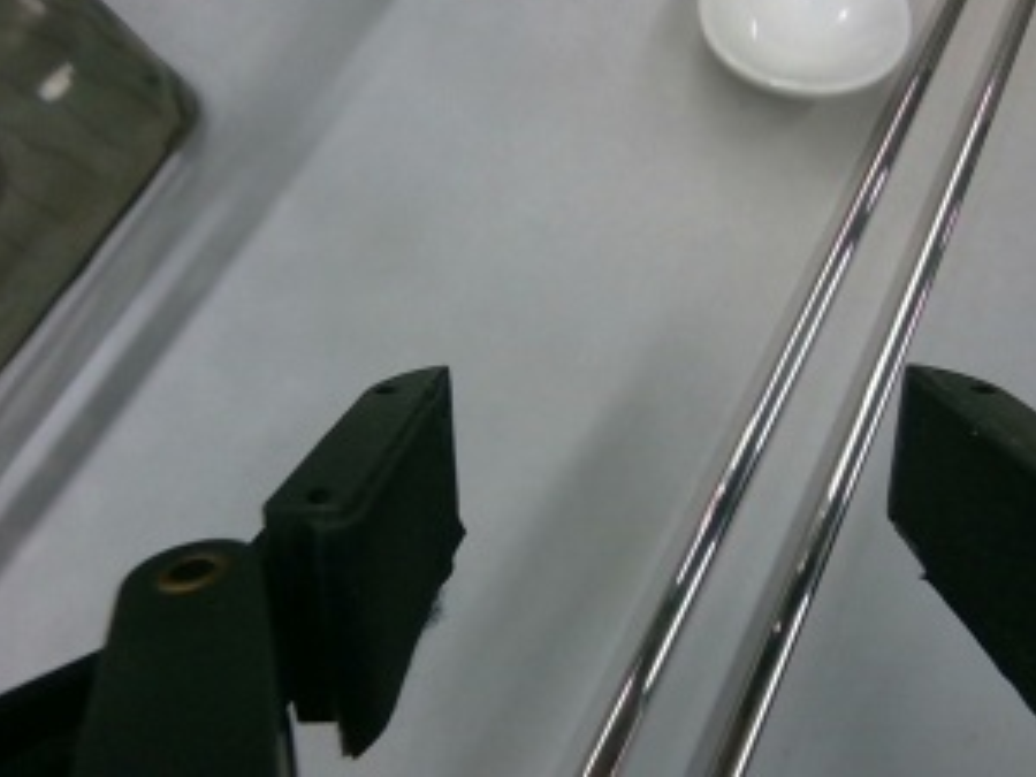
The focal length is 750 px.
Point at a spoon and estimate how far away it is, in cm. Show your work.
Pixel: (806, 8)
Opposite edges: (702, 22), (909, 22)
Apparent size = 909 - 702 = 207 px
Real size ≈ 4.3 cm
Distance from the camera = focal length * real size / apparent size = 750 * 4.3 / 207 = 15.6 cm
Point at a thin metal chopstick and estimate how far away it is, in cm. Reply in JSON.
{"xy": [785, 626], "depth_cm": 14.8}
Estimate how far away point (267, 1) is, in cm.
17.1
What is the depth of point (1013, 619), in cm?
7.8
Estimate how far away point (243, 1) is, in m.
0.171
